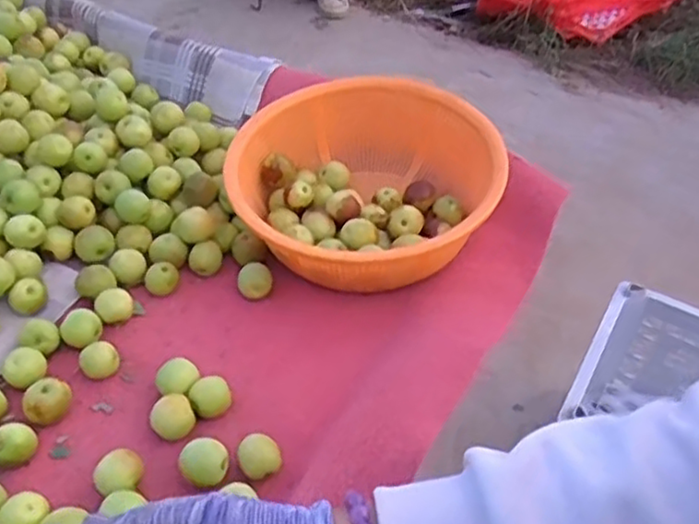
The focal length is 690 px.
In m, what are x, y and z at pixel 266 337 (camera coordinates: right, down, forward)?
(-0.074, 0.067, 0.614)

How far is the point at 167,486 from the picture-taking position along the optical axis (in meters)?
0.506

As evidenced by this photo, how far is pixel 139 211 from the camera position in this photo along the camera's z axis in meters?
0.665

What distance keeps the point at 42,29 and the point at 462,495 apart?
2.579 feet

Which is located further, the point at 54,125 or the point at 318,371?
the point at 54,125

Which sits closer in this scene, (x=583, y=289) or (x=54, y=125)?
(x=54, y=125)

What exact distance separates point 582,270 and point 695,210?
34.2 cm

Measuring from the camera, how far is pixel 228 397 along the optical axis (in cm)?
54.7

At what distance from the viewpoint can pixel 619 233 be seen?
1.377 meters

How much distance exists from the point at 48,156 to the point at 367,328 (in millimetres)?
347

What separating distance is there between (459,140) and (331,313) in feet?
0.784

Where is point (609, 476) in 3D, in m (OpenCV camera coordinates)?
(0.122, 0.100, 0.323)

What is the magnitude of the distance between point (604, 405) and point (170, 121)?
0.723 metres

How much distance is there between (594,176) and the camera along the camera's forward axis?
57.26 inches

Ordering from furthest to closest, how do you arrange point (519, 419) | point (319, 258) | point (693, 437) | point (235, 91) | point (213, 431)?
point (519, 419), point (235, 91), point (319, 258), point (213, 431), point (693, 437)

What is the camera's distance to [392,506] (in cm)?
33.5

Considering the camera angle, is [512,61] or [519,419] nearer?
[519,419]

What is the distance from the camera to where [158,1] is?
6.969 ft

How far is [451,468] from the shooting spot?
0.980 metres

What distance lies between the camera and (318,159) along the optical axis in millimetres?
759

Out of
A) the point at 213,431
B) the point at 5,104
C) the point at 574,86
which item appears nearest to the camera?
the point at 213,431

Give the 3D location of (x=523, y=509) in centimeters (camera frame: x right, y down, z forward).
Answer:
(8.0, 11.5, 31.9)

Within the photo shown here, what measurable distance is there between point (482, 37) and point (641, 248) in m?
0.794
